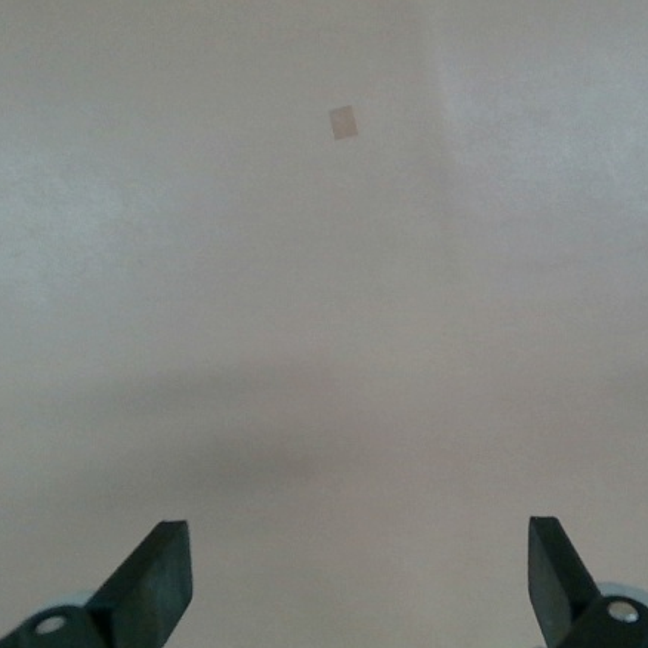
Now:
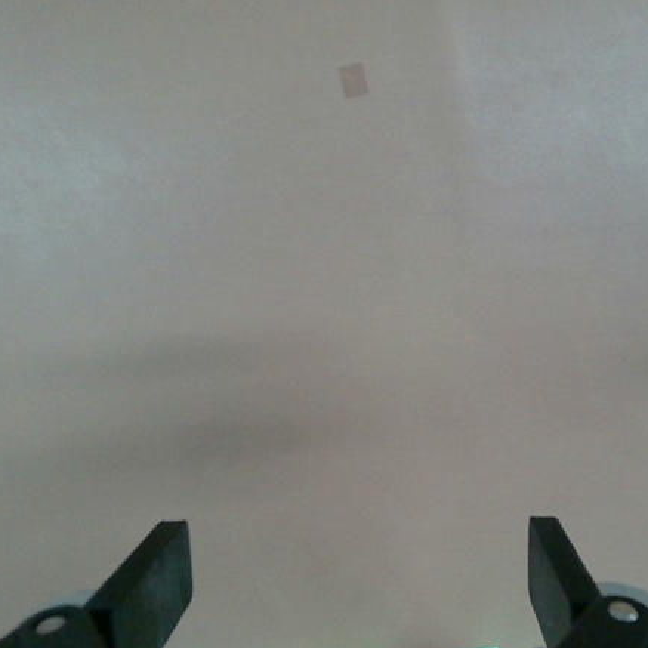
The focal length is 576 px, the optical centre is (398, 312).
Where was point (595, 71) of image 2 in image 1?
[578, 108]
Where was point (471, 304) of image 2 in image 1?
[463, 337]
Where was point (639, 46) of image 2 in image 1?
[620, 83]
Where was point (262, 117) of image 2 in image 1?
[255, 160]
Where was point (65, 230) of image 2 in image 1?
[64, 273]
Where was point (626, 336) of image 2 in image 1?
[619, 366]
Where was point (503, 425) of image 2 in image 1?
[499, 457]
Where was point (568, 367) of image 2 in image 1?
[563, 398]
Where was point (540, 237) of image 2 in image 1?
[530, 270]
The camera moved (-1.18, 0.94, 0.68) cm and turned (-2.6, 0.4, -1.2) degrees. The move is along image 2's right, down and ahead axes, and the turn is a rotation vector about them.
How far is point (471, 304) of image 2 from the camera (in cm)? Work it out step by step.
In image 1: (463, 337)
Lens distortion: small
With the camera's turn undone = (463, 337) rotated by (2.6, -0.4, 1.2) degrees = (459, 312)
Shift in x = 459 - 471 = -12 px
Pixels from centre = 459 - 398 = 61 px
Depth = (focal length · move right - pixels from centre · move ahead) / shift = (576 · (-1.18) - 61 · 0.68) / (-12) = (-679.68 - 41.48) / (-12) = -721.16 / (-12) = 60.1 cm
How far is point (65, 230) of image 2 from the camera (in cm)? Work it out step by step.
In image 1: (64, 273)
Lens distortion: small
With the camera's turn undone = (64, 273) rotated by (2.6, -0.4, 1.2) degrees = (58, 239)
Shift in y = 239 - 230 = 9 px, too small to triangulate
Depth ≈ 58.1 cm
